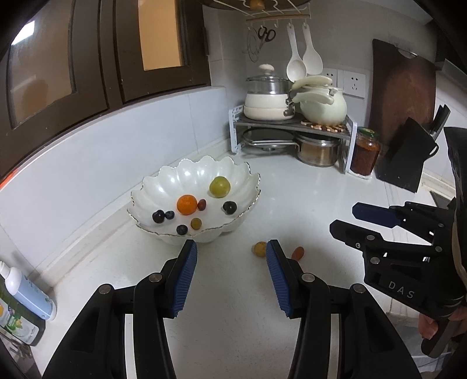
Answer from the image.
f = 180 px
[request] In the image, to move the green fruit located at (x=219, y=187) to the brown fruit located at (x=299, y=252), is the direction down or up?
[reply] down
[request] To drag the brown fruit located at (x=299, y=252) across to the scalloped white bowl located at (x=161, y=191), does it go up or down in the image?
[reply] up
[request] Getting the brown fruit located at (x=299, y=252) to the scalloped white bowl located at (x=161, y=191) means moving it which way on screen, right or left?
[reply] left
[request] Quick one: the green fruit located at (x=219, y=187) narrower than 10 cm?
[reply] yes
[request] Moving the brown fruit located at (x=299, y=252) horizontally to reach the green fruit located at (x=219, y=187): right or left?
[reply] left
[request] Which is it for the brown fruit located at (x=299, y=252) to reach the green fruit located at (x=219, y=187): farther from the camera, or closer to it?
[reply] farther
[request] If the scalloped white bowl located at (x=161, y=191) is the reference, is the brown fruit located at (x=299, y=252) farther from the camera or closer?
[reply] closer
